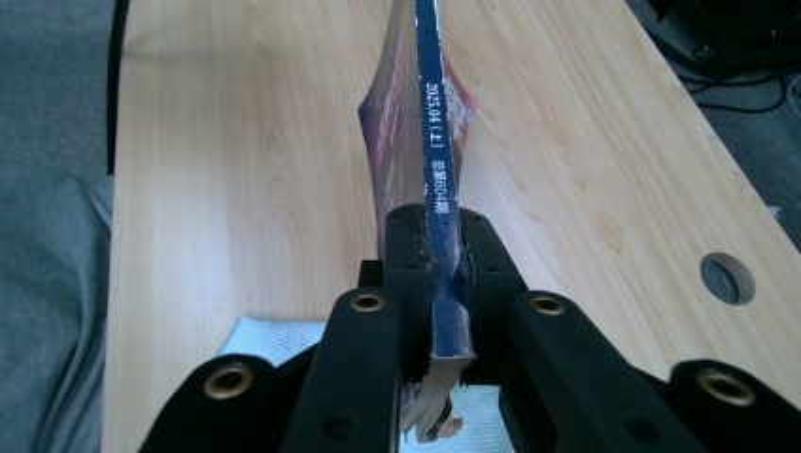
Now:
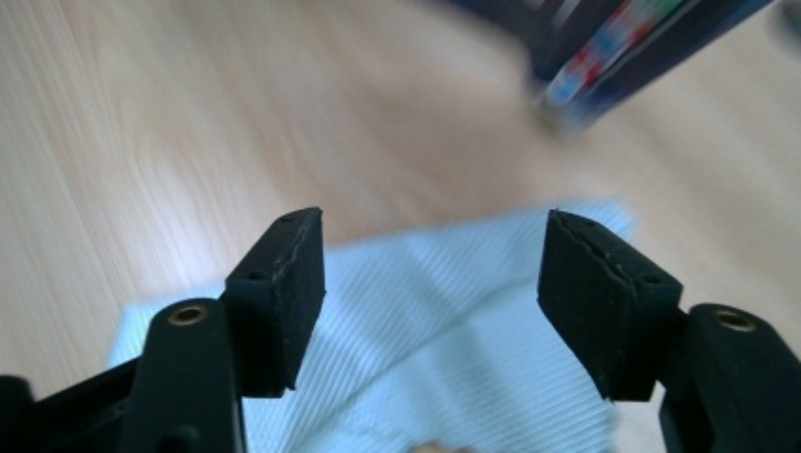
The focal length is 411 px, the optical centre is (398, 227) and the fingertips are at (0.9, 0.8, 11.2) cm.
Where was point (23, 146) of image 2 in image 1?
[211, 207]
